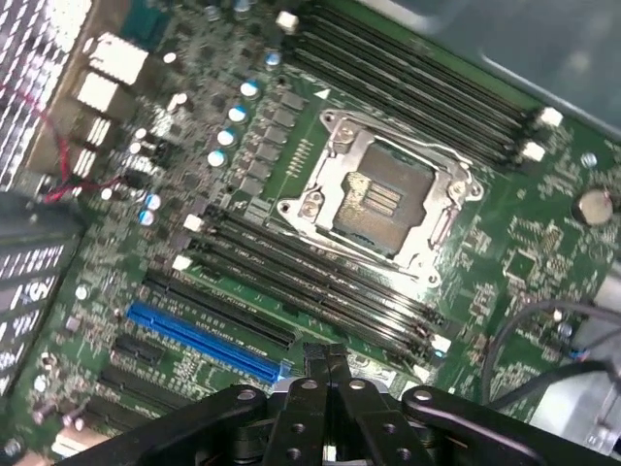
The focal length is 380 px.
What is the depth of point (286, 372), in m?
0.22
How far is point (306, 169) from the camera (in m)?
0.22
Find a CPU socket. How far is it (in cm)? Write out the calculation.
Pixel: (380, 203)
Edge pixels: (356, 259), (405, 134)
Span in the image = √((405 − 356)² + (259 − 134)²) = 134 px
Actual span ≈ 7.6 cm
Distance = focal length × actual span ÷ span in the image = 380 × 7.6 ÷ 134 = 21.6 cm
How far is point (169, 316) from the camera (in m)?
0.22
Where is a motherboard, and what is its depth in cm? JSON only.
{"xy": [328, 182], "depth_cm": 21.0}
